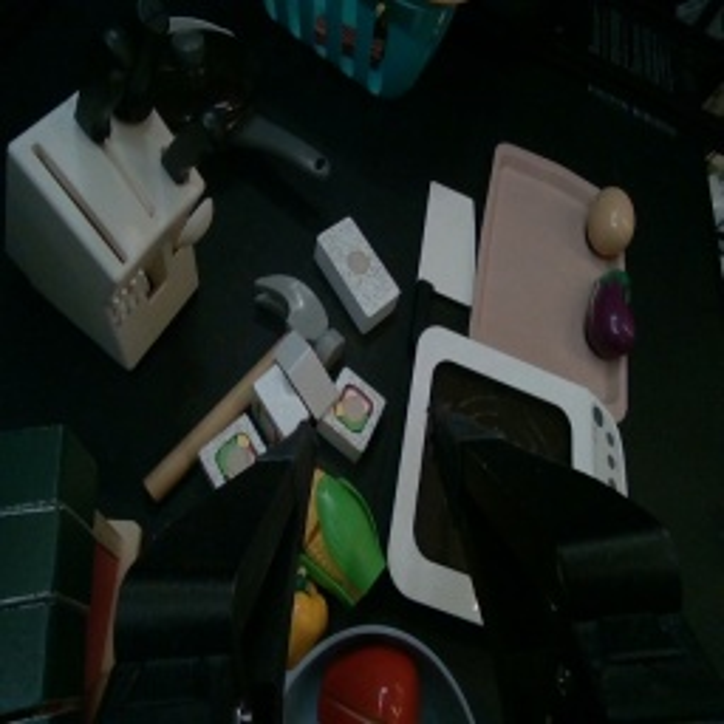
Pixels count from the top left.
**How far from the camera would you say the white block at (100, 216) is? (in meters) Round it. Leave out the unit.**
0.26

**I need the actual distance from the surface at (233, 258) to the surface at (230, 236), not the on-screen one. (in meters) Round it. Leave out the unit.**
0.02

